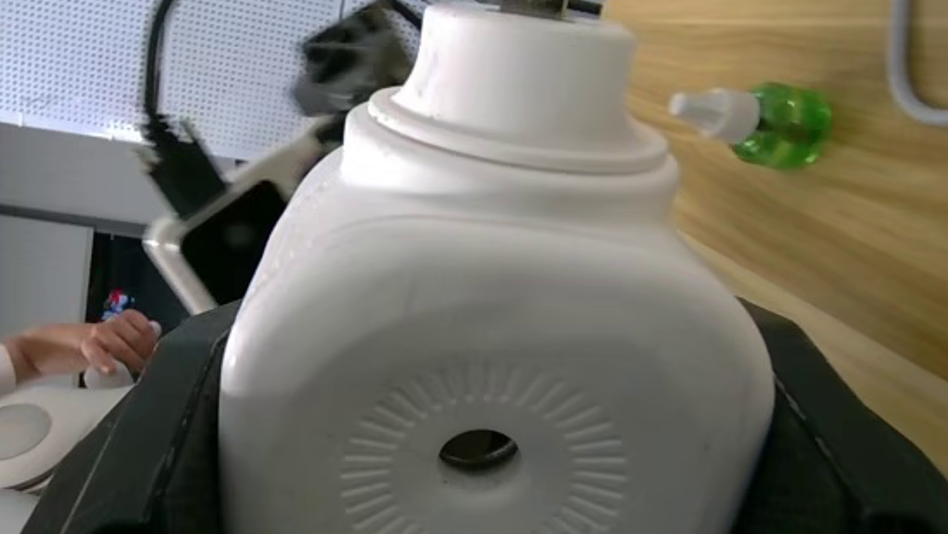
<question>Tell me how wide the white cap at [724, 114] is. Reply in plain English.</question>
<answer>The width across the white cap at [724, 114] works out to 2.5 cm.</answer>
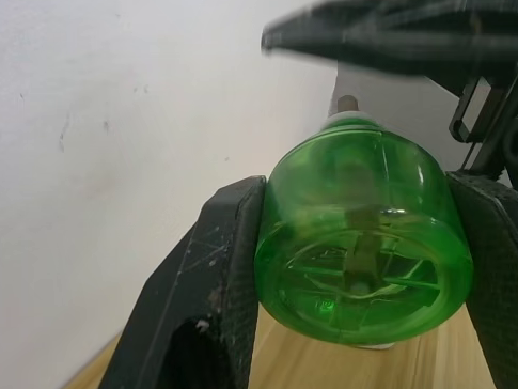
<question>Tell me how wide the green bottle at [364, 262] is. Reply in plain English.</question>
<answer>The width across the green bottle at [364, 262] works out to 3.9 cm.</answer>
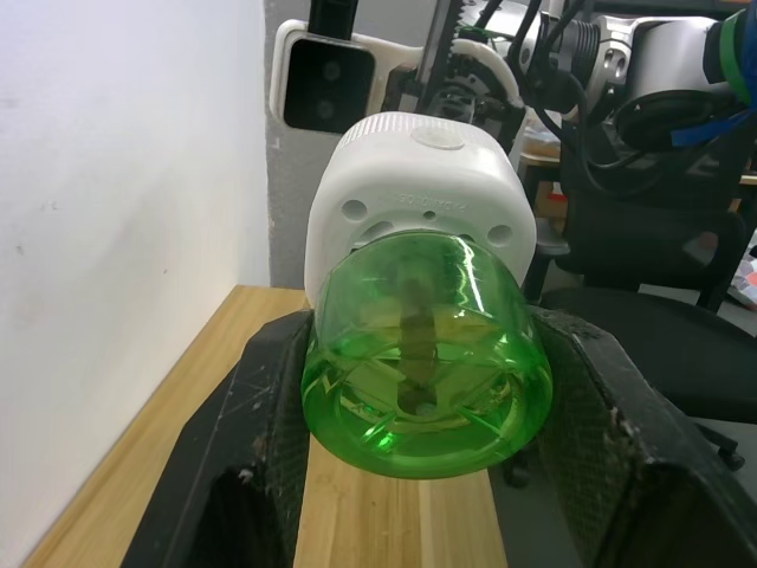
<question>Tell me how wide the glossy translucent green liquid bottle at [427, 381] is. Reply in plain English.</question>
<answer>The width across the glossy translucent green liquid bottle at [427, 381] works out to 3.8 cm.</answer>
